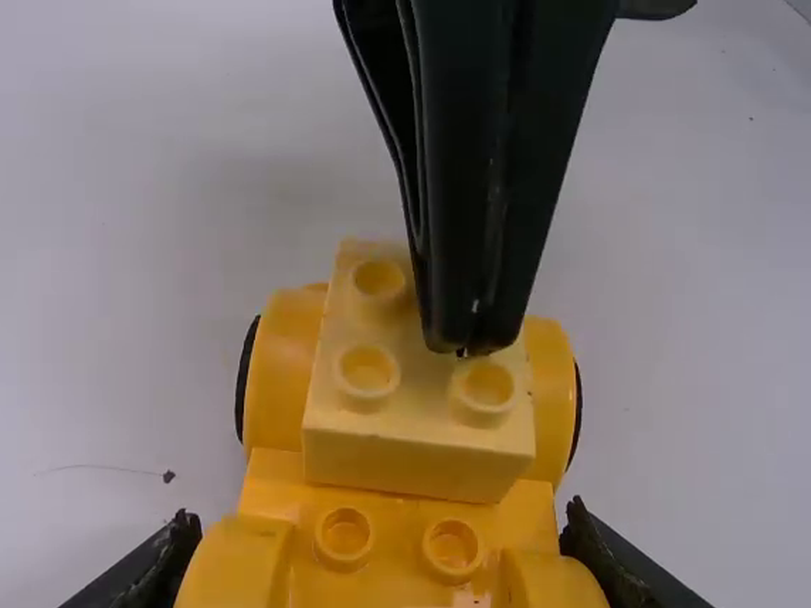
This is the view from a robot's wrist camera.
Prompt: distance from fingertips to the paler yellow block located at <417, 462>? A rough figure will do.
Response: 1 in.

